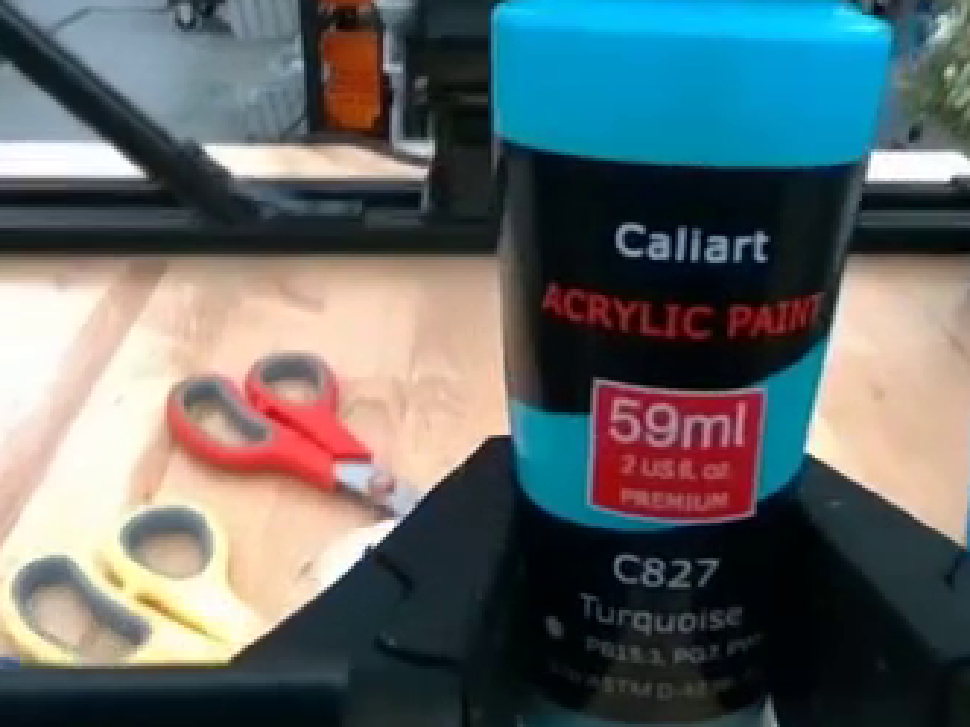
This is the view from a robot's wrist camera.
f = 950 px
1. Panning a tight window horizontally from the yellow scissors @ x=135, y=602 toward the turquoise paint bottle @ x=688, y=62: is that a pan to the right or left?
right
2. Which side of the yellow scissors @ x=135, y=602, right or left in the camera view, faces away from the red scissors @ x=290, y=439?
left
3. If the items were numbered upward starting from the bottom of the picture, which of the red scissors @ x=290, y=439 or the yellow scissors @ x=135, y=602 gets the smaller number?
the yellow scissors
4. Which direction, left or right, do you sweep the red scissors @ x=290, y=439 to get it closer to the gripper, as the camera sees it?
right
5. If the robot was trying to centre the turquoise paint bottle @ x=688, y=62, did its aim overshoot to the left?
yes
